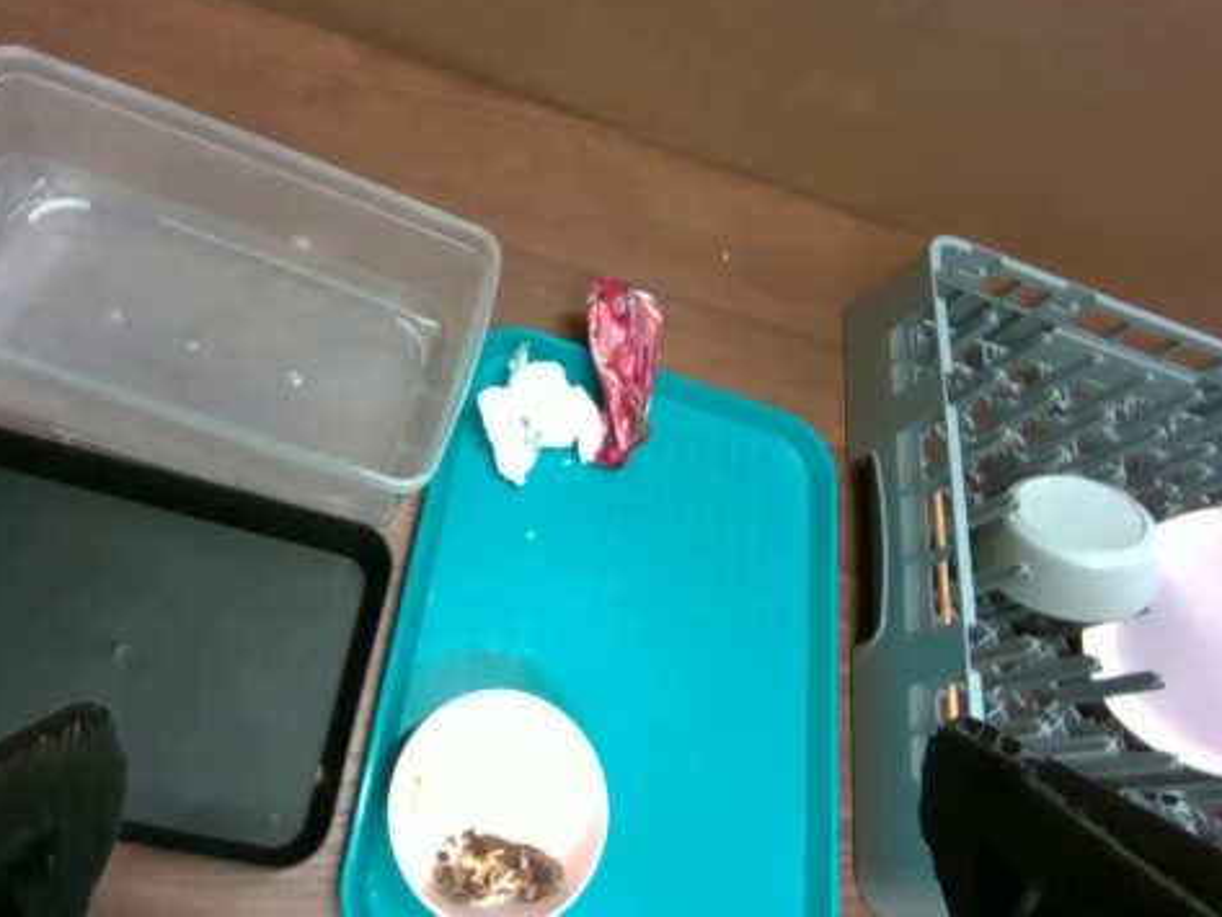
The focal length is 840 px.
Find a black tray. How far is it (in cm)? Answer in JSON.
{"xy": [45, 577], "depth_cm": 45.9}
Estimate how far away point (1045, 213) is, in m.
0.77
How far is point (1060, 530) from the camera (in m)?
0.58
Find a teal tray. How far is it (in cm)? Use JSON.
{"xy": [623, 592], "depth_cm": 56.4}
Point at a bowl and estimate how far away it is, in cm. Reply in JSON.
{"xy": [499, 773], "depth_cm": 48.1}
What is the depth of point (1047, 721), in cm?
60.7
